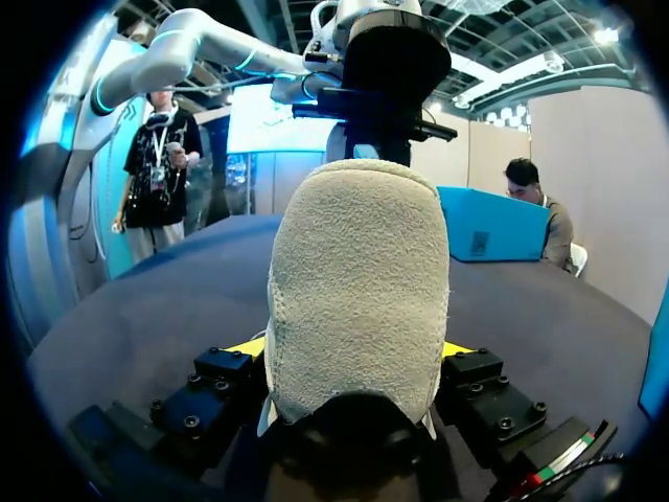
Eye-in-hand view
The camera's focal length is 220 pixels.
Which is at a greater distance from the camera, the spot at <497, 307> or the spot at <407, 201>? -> spot at <497, 307>
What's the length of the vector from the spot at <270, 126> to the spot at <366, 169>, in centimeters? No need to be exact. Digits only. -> 188
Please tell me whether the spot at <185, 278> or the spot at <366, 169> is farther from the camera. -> spot at <185, 278>
